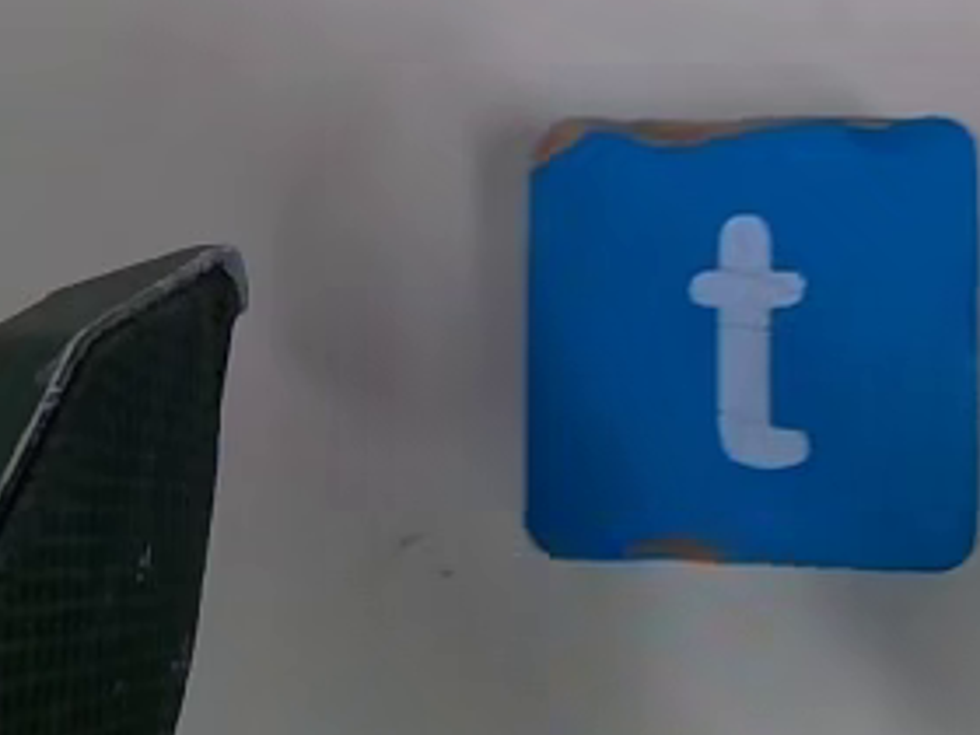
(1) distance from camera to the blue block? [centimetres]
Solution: 10
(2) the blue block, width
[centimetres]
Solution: 3
